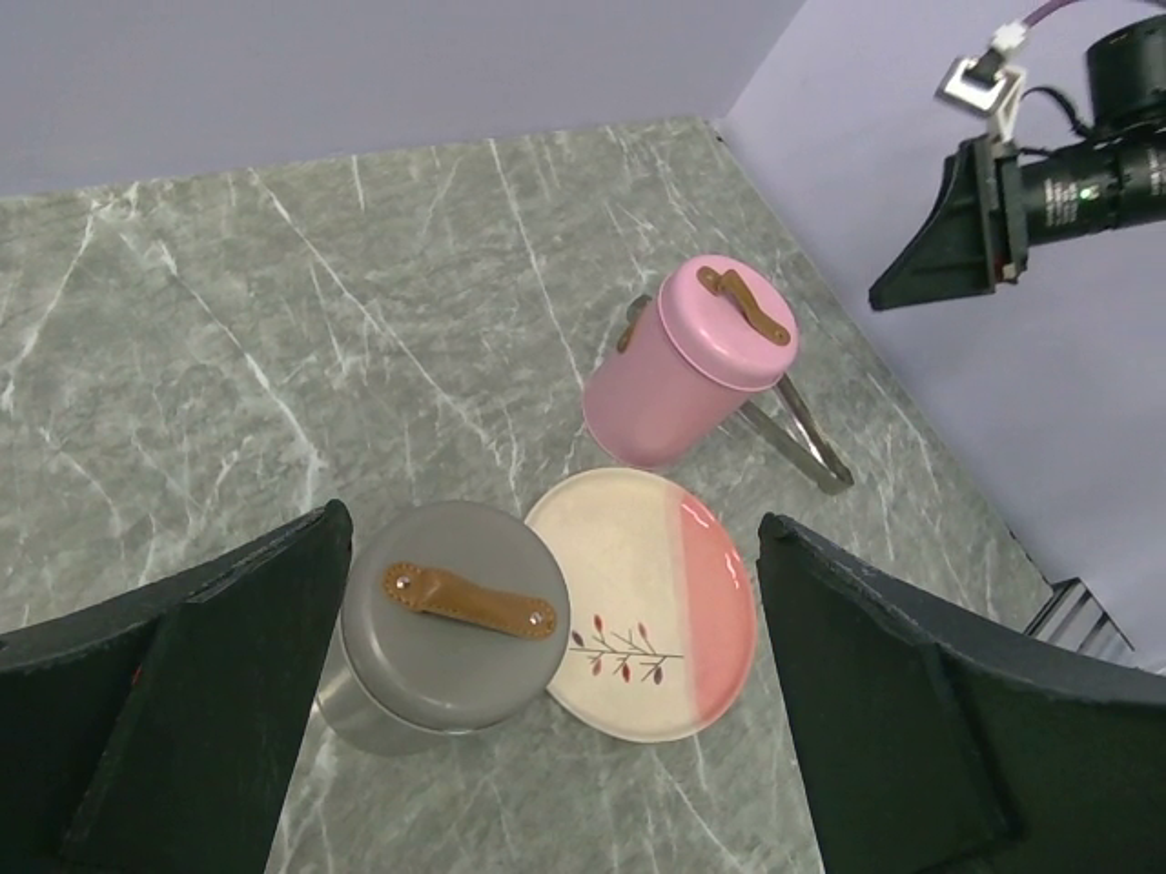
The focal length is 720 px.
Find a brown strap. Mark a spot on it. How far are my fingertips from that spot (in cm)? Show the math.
Where the fingertips would meet: at (552, 526), depth ≈ 14.9 cm
Brown strap: at (423, 590), depth ≈ 31.0 cm
Forward = object depth - fingertip depth = 31.0 - 14.9 = 16.1 cm
Right of the fingertips ≈ -6.2 cm
Down from the fingertips ≈ 4.7 cm
Distance = √(forward² + right² + down²) = √(16.1² + (-6.2)² + 4.7²) = 17.9 cm
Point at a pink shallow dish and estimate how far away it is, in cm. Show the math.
Position in the image: (658, 660)
Opposite edges: (628, 470), (664, 739)
Span in pixels = √((664 - 628)² + (739 - 470)²) = 271 px
Physical span ≈ 20.6 cm
Depth = focal length · physical span / span in pixels = 720 · 20.6 / 271 = 54.7 cm
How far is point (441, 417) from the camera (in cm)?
55.4
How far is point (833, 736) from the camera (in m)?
0.104
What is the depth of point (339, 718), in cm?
42.6
